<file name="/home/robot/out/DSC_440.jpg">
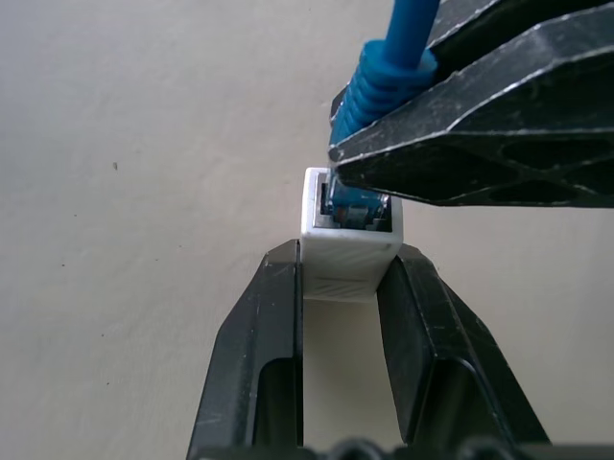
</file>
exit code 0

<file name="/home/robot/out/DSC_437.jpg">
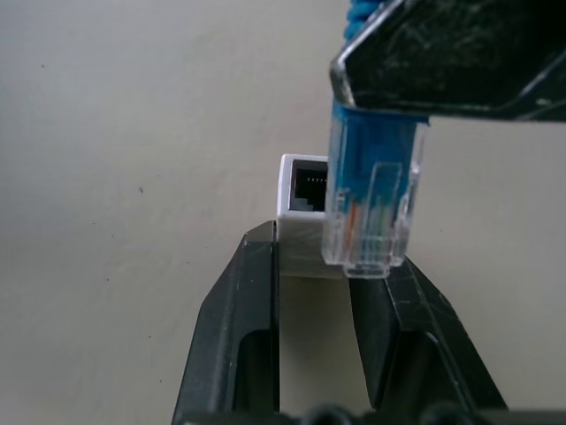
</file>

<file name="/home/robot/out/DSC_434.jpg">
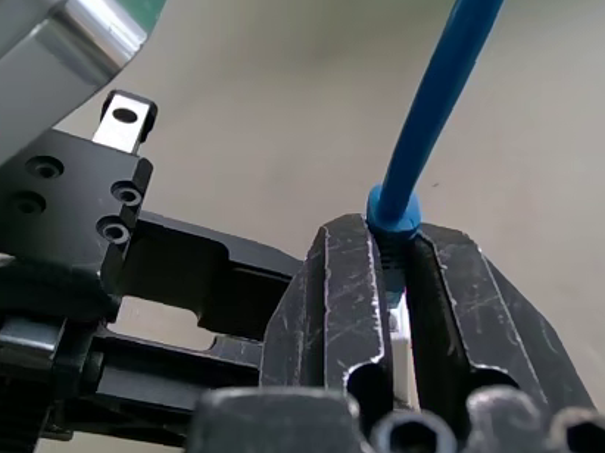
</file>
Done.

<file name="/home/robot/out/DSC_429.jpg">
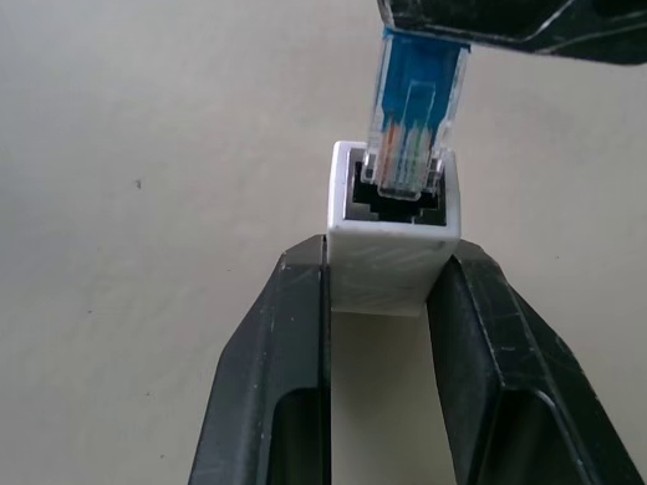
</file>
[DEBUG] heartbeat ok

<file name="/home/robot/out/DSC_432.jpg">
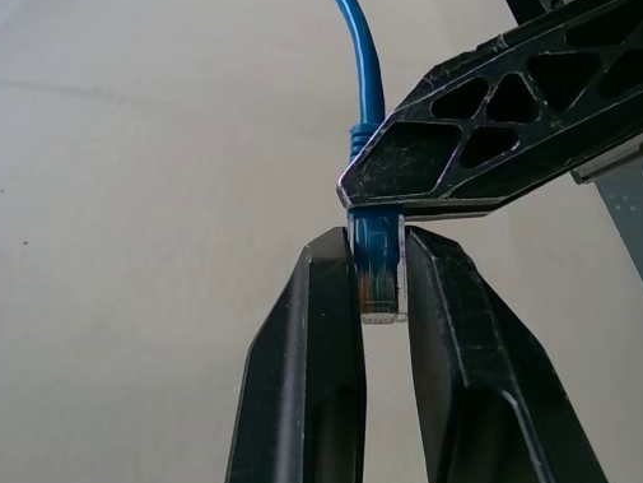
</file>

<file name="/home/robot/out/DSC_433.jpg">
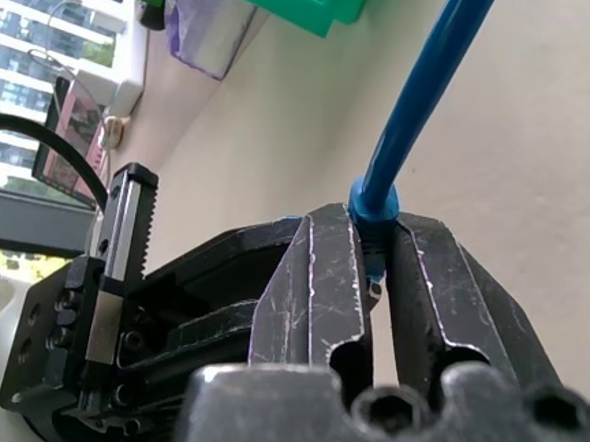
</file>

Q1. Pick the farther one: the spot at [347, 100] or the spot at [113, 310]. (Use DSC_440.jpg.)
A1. spot at [113, 310]

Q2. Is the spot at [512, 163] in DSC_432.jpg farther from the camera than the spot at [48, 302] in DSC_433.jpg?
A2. No.

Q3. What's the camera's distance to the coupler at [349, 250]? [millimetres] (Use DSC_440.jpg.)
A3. 82

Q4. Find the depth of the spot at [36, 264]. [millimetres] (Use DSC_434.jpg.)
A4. 96

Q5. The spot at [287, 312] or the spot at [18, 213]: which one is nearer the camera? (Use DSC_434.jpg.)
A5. spot at [287, 312]

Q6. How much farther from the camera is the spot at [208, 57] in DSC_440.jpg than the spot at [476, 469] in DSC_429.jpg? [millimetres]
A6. 54

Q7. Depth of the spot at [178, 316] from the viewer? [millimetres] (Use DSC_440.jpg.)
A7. 98

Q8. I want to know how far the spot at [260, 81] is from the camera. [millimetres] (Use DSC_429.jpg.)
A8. 128

